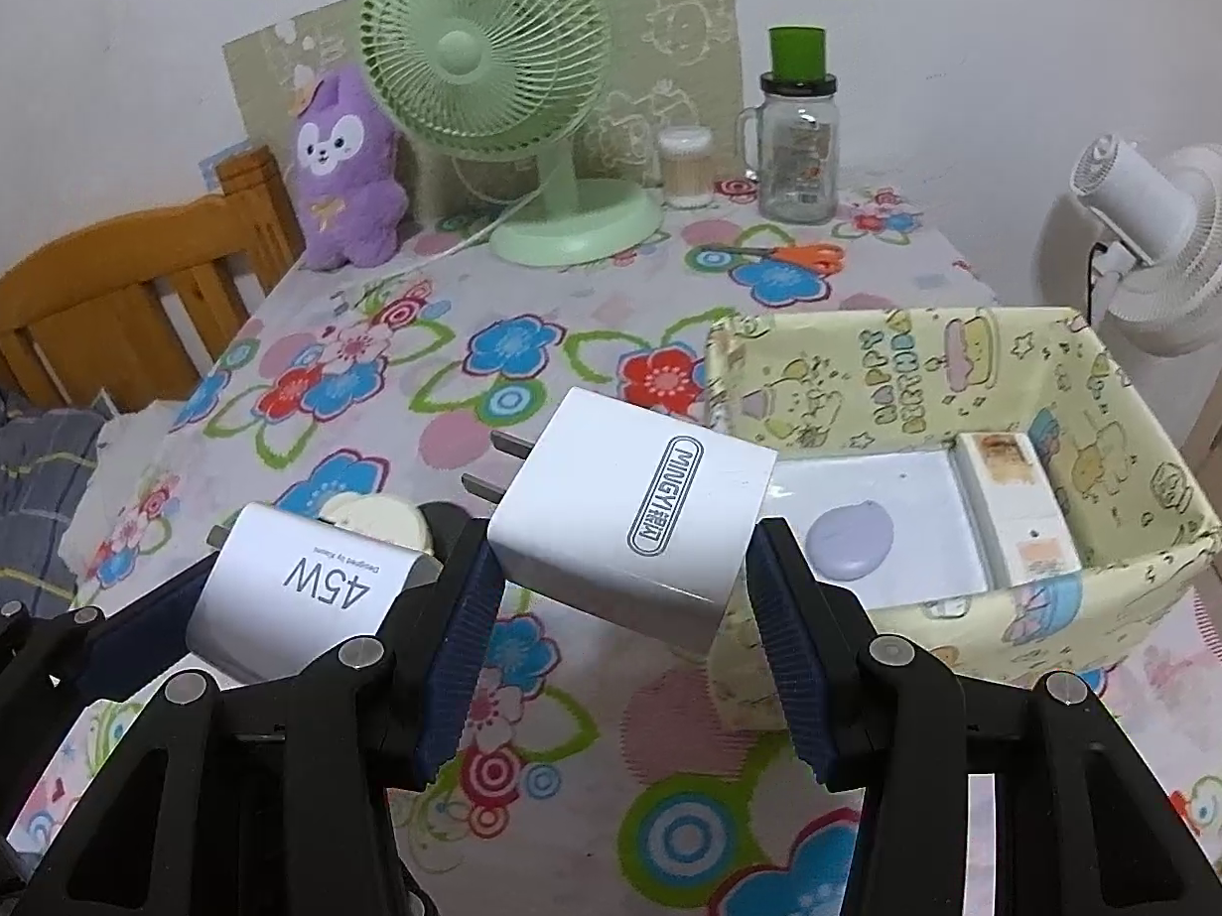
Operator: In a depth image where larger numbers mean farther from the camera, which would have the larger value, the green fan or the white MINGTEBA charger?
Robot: the green fan
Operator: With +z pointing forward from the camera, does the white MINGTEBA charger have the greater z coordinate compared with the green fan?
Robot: no
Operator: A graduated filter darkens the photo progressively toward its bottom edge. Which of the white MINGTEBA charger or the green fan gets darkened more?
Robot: the white MINGTEBA charger
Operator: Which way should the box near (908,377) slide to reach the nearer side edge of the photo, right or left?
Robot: right
